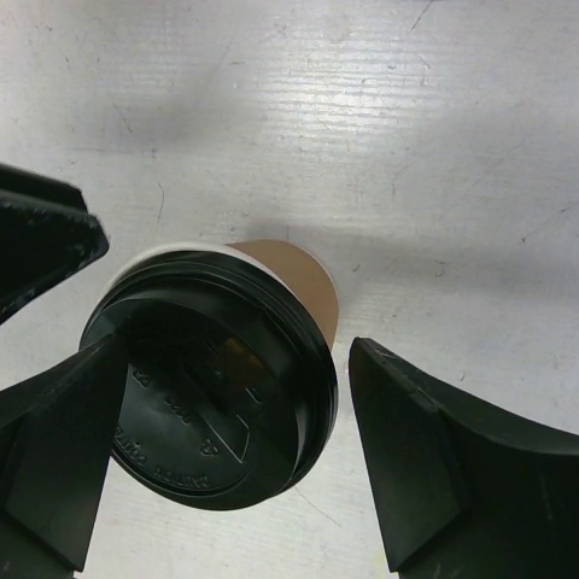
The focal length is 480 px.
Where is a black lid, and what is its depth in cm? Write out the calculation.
Position in the image: (228, 413)
Opposite edges: (177, 251), (250, 505)
Size in the image = √((250 - 177)² + (505 - 251)²) = 264 px
True size ≈ 8.2 cm
Distance from the camera = focal length · true size / size in the image = 480 · 8.2 / 264 = 14.9 cm
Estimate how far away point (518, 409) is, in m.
0.220
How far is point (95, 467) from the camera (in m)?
0.119
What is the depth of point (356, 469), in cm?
25.6
